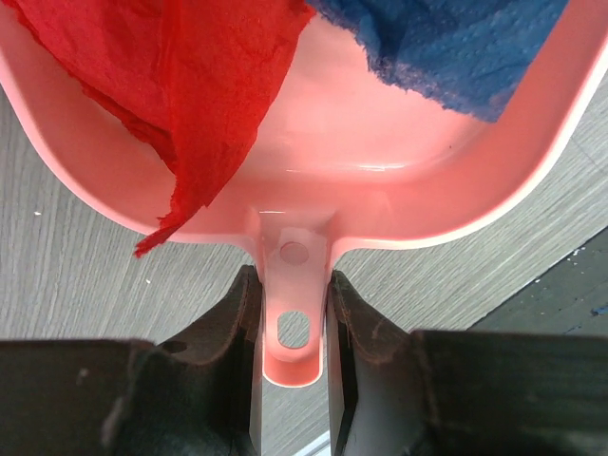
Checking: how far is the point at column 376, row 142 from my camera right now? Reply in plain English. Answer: From the look of it, the point at column 376, row 142 is 12.8 centimetres from the camera.
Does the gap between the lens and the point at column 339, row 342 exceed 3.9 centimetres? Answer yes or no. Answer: yes
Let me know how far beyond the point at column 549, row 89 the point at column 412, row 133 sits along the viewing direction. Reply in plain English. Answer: Behind the point at column 549, row 89, at a greater camera distance, sits the point at column 412, row 133, by 3.0 centimetres.
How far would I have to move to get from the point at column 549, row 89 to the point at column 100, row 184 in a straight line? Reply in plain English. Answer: A straight line from the point at column 549, row 89 to the point at column 100, row 184 would be 12.8 centimetres long.
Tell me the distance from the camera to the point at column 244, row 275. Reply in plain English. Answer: The point at column 244, row 275 is at a depth of 13.5 centimetres.
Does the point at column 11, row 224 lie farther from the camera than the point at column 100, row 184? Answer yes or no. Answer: yes
